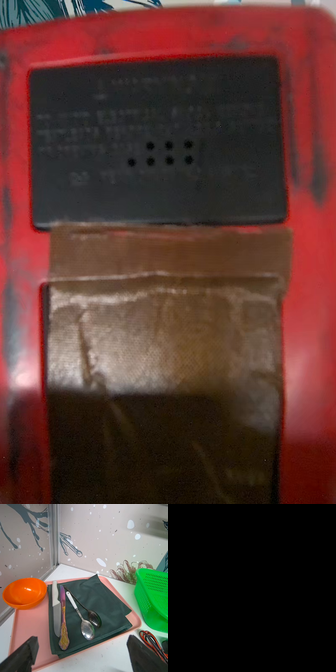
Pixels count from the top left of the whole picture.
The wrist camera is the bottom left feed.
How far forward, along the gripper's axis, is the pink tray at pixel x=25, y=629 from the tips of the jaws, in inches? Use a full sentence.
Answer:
The approach-axis offset between the TCP and the pink tray at pixel x=25, y=629 is 4.4 inches.
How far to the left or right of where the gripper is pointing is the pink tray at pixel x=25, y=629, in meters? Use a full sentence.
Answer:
With respect to the gripper tips, the lateral displacement of the pink tray at pixel x=25, y=629 is 0.151 meters left.
